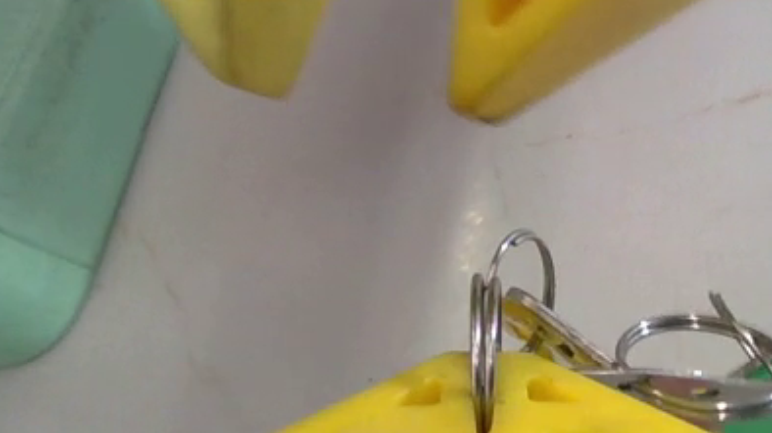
Compute the distance along the gripper's forward axis from the finger tips to the mint green case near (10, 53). Measure in cm. Leave out the unit.
29.7
Need to know: does aligning with the mint green case require a leftward move of the jaws? Reply YES or NO.
YES.
